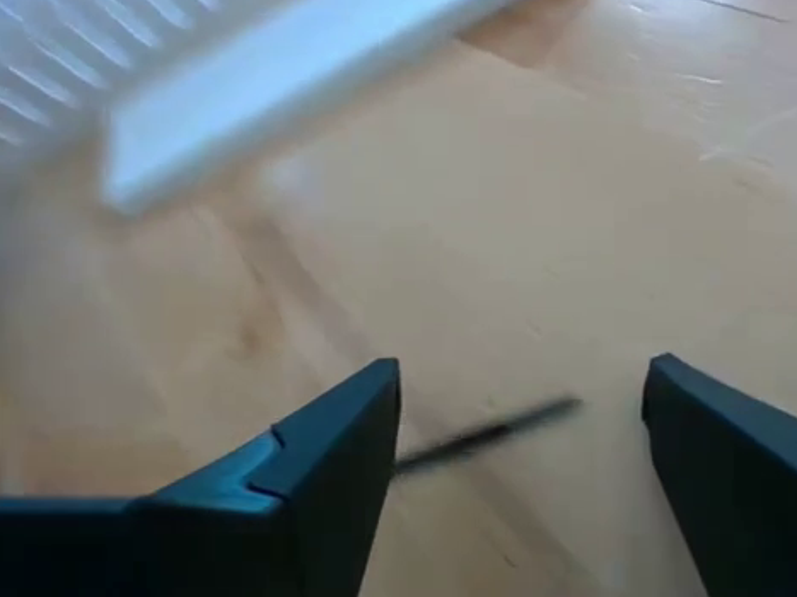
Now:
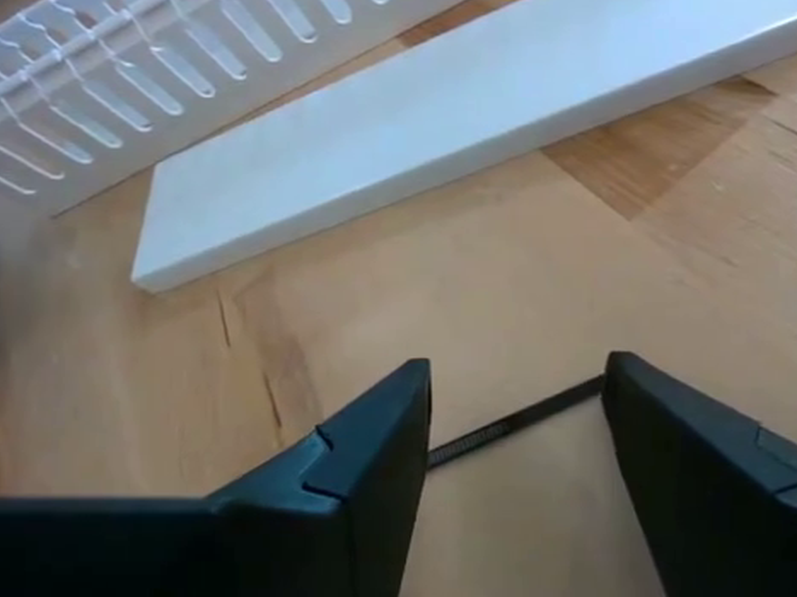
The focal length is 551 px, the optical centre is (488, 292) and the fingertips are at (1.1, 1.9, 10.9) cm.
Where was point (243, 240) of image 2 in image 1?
[209, 139]
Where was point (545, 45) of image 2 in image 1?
out of view
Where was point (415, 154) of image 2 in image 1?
[353, 48]
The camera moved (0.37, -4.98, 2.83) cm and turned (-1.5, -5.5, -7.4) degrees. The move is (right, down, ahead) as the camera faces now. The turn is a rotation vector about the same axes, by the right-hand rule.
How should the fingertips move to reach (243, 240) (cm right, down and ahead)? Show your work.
Match in image 1: (209, 139)
Lens distortion: small
With the camera's turn undone = (209, 139) rotated by (1.5, 5.5, 7.4) degrees = (292, 100)
Shift in y = 100 − 240 = -140 px
Pixels from centre = 100 − 292 = -192 px
Depth = (focal length × move down − pixels from centre × move ahead) / shift = (551 × (-4.98) − (-192) × 2.83) / (-140) = (-2743.98 − (-543.36)) / (-140) = -2200.62 / (-140) = 15.7 cm
Right of the camera = (x − centre x) × depth / focal length = (243 − 488) × 15.7 / 551 = -7.0 cm
Down from the camera = (y − centre y) × depth / focal length = (240 − 292) × 15.7 / 551 = -1.5 cm
From the fingertips = (right, down, depth) − fingertips = (-7.0, -1.5, 15.7) − (1.1, 1.9, 10.9) = (-8.1, -3.4, 4.8) cm
If I closed now, would that point be between the fingertips? no
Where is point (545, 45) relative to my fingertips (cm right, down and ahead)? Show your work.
Match in image 1: out of view, so can't triangulate
Depth by eye ≈ 15.4 cm
Right of the camera = (x − centre x) × depth / focal length = (545 − 488) × 15.4 / 551 = 1.6 cm
Down from the camera = (y − centre y) × depth / focal length = (45 − 292) × 15.4 / 551 = -6.9 cm
From the fingertips = (right, down, depth) − fingertips = (1.6, -6.9, 15.4) − (1.1, 1.9, 10.9) = (0.5, -8.8, 4.5) cm
If I closed now, would that point be between the fingertips? no
